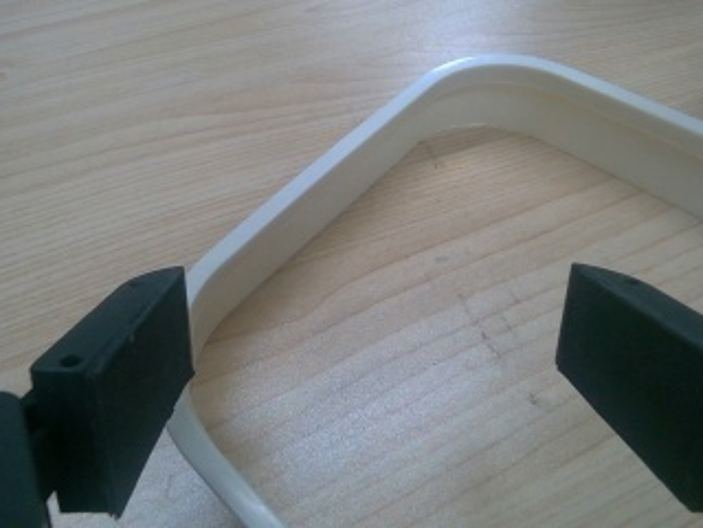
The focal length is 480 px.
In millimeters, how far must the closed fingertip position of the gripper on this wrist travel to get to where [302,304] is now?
47

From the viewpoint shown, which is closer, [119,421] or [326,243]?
[119,421]

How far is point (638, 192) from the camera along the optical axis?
7.28 inches

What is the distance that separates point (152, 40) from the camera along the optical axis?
236 mm

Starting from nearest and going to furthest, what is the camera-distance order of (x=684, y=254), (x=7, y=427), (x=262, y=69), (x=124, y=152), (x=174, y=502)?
(x=7, y=427)
(x=174, y=502)
(x=684, y=254)
(x=124, y=152)
(x=262, y=69)

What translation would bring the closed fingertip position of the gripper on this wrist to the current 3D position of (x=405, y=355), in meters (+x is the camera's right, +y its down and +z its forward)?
(0.013, 0.021, 0.034)

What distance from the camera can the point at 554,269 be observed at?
6.52 inches

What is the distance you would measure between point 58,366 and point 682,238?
19.3cm

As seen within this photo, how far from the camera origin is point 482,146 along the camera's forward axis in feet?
0.647

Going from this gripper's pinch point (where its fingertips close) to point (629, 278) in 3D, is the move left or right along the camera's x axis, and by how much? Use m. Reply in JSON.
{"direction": "right", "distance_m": 0.048}

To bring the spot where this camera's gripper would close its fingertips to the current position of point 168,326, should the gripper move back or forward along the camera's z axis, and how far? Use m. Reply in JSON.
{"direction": "back", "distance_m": 0.031}

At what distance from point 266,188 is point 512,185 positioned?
0.094 m

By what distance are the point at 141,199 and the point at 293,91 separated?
84 mm

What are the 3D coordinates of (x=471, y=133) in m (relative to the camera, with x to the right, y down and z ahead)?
(0.050, -0.054, 0.201)

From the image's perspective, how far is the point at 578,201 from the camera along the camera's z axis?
18.2 cm

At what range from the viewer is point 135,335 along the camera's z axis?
0.071 meters

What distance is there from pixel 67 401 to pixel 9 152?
0.595 feet

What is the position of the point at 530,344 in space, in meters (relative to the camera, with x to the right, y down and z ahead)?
(0.055, 0.025, 0.150)

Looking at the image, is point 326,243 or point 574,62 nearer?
point 326,243

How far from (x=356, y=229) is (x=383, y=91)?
0.079 m

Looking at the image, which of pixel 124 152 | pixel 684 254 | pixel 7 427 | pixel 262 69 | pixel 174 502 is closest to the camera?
pixel 7 427

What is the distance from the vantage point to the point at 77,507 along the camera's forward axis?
0.213 ft

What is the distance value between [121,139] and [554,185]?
0.580 ft

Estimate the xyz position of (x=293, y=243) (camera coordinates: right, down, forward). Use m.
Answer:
(-0.020, -0.007, 0.161)

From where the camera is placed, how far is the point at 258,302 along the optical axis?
0.156m

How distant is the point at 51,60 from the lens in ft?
0.742

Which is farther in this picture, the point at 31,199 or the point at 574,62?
the point at 574,62
